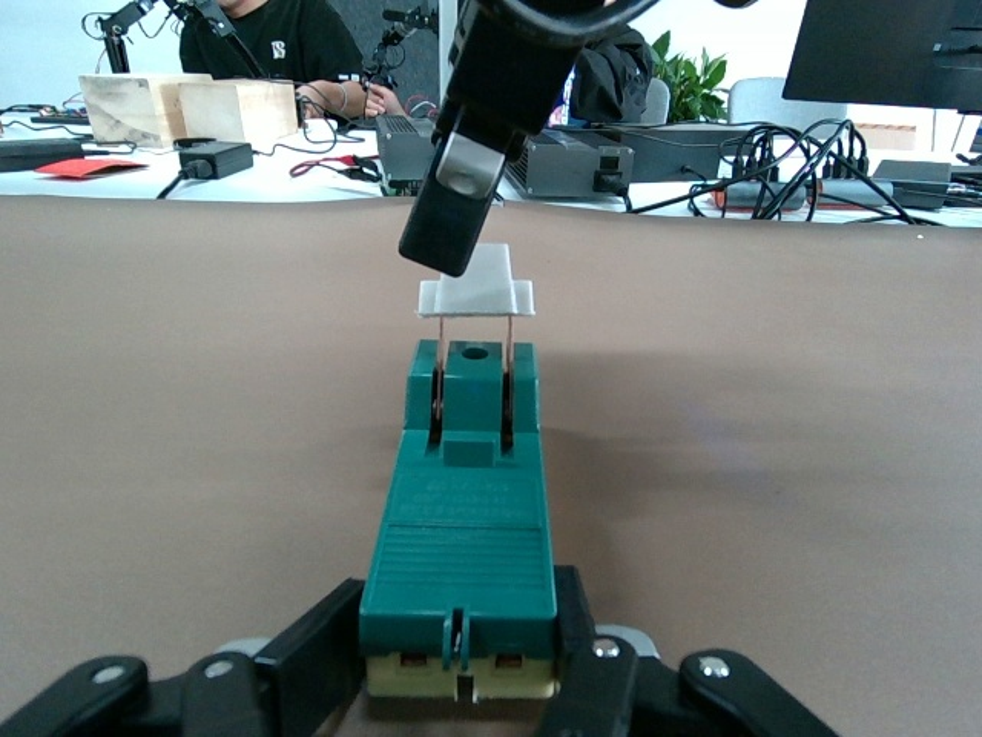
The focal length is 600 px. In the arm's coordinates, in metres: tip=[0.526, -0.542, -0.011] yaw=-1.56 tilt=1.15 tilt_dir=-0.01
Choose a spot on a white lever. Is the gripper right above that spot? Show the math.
White lever: pixel (477, 284)
Where the gripper would land: (458, 600)
Offset right in the image ~ 0.002 m
Offset up in the image ~ 0.077 m
Image right, in the arm's axes = (cos(yaw), sin(yaw)) = (cos(-1.56), sin(-1.56)) = (0.011, -1.000)
Image up, in the arm's axes = (-sin(yaw), cos(yaw)) = (1.000, 0.011)
Move = offset right * image right + offset up * image up = 0.002 * (0.011, -1.000) + 0.077 * (1.000, 0.011) = (0.077, -0.001) m
Target = tip + move = (0.526, -0.542) + (0.077, -0.001) = (0.603, -0.543) m
Length of the move = sqrt(0.077**2 + (-0.001)**2) = 0.077 m
Lined up (within 0.02 m)? 0.077 >= 0.02, so no
